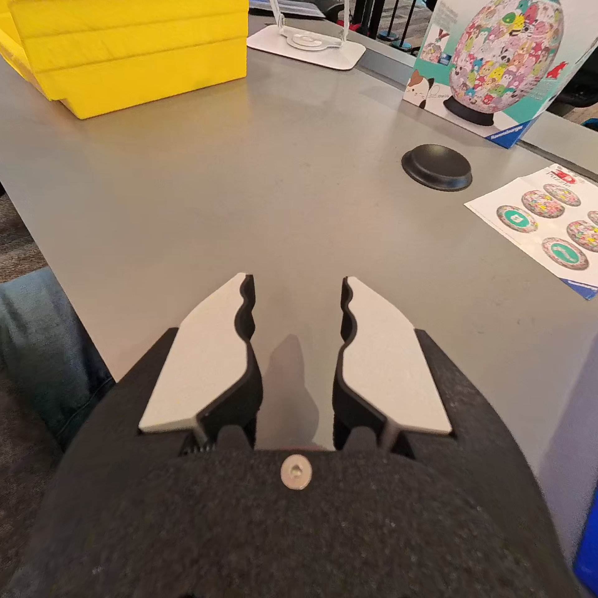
more distant: point (239, 72) or point (530, 218): point (239, 72)
less depth (point (183, 124) vs point (573, 471)): point (573, 471)
point (248, 45) distance to camera (mm): 491
range point (239, 72) to point (404, 206) (mm): 362
point (437, 435) depth estimate (mm): 60
point (437, 435) distance from point (530, 218) (mm): 353
